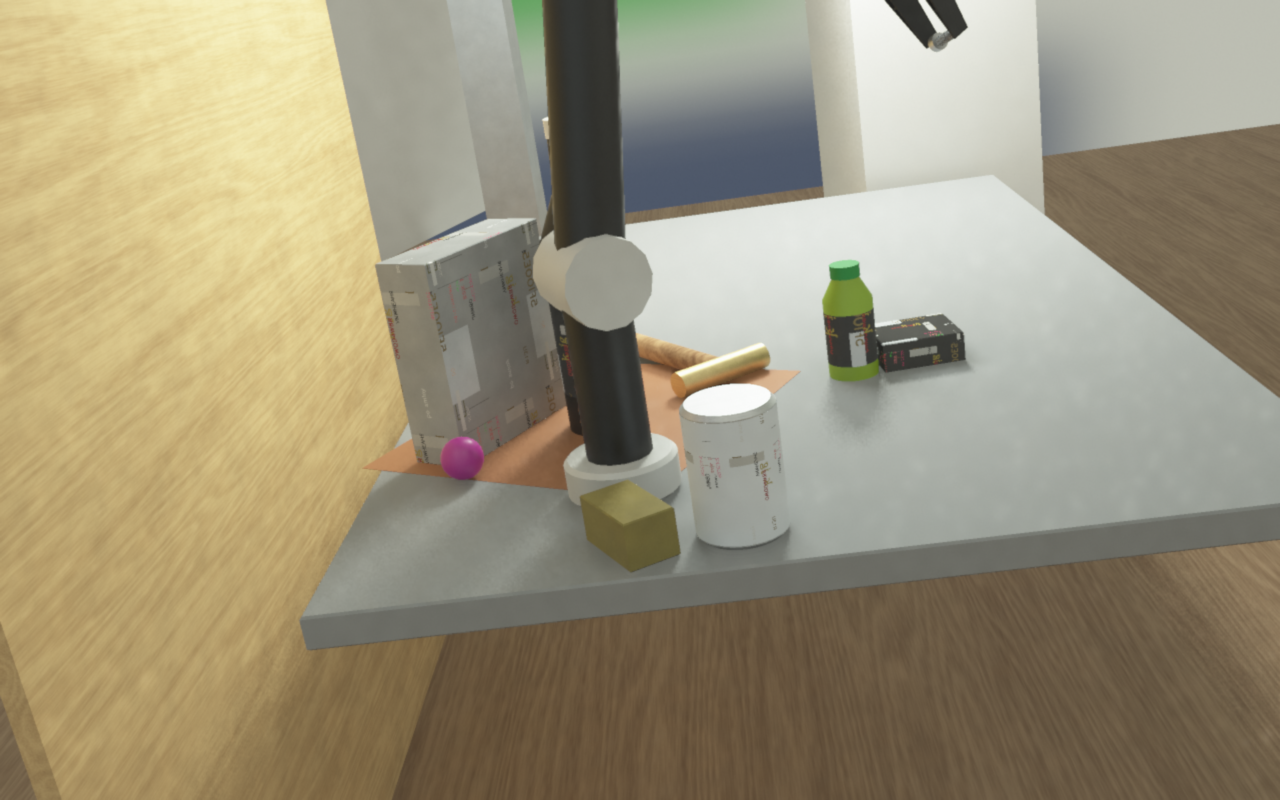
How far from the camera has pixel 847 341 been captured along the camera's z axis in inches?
51.19

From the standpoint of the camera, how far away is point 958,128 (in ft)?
7.088

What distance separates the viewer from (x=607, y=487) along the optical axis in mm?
1045

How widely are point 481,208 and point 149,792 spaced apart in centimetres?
524.4

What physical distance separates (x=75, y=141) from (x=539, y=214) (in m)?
3.189

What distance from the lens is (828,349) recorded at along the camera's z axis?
1.321 metres

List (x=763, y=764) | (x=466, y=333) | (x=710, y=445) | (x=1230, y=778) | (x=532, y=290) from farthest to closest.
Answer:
(x=763, y=764) > (x=1230, y=778) > (x=532, y=290) > (x=466, y=333) > (x=710, y=445)

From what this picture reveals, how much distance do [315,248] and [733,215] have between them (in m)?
0.673

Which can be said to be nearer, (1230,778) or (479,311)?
(479,311)

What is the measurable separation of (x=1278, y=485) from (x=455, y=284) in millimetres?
706

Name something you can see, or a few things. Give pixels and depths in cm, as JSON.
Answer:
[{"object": "can", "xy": [735, 466], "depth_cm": 97.0}, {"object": "bottle", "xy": [849, 324], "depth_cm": 129.4}]

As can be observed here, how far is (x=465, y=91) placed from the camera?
166.00 inches

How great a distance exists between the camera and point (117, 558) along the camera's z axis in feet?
3.894

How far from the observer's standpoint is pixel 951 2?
1113 mm

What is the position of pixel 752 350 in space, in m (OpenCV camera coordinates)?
(0.117, -0.052, 1.372)

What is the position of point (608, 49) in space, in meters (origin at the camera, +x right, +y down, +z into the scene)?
(-0.024, -0.268, 1.004)

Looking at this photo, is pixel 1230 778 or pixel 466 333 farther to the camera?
pixel 1230 778

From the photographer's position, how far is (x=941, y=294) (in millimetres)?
1553
